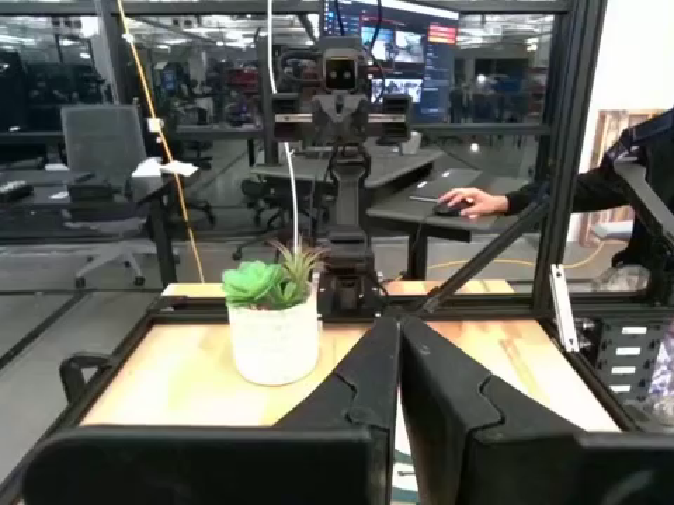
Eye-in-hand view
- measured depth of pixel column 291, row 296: 25.8 in.
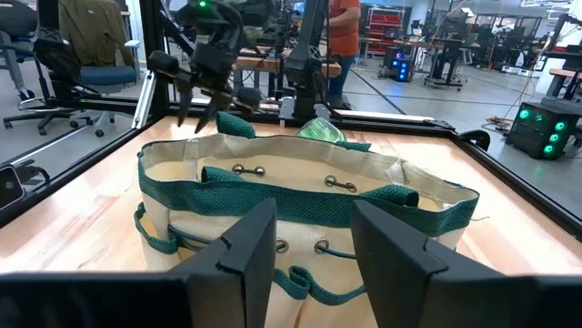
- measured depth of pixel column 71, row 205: 14.9 in.
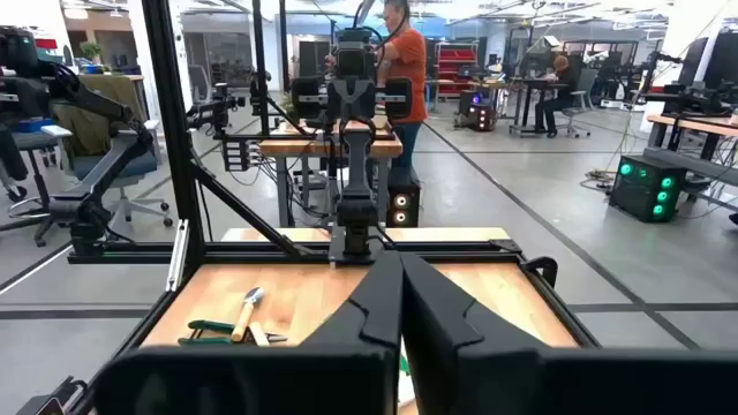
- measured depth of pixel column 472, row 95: 227.7 in.
